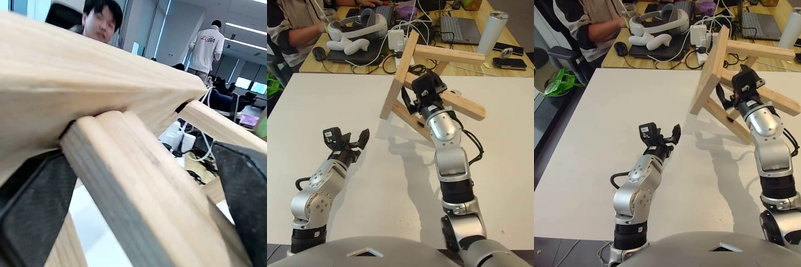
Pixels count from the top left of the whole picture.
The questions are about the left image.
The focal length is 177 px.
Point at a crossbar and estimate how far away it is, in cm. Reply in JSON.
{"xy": [137, 180], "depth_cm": 6.2}
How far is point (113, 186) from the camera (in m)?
0.059
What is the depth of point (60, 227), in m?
0.078
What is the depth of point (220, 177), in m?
0.089
